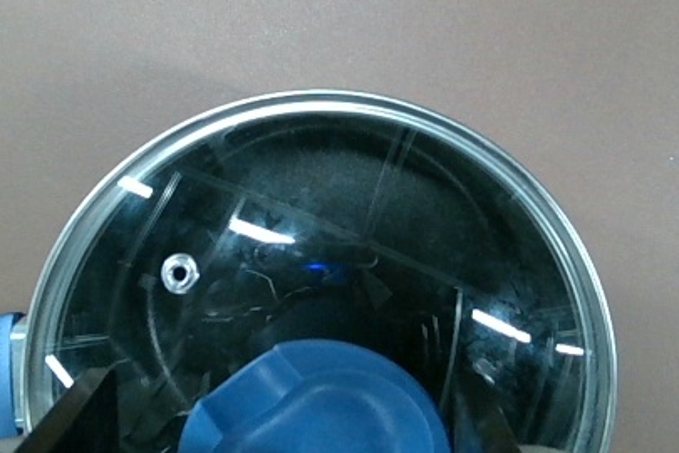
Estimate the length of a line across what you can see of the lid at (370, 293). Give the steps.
Real span: about 17.4 cm
Opposite edges: (26, 350), (588, 258)
Span in pixels = sqrt((588 - 26)^2 + (350 - 258)^2) = 569 px
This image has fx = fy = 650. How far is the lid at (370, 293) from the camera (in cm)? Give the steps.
Distance = focal length * real span / span in pixels = 650 * 17.4 / 569 = 19.9 cm
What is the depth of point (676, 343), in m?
0.278
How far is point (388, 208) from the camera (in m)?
0.215
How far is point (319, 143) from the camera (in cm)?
20.9
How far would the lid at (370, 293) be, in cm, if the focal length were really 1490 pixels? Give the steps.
Distance = focal length * real span / span in pixels = 1490 * 17.4 / 569 = 45.6 cm
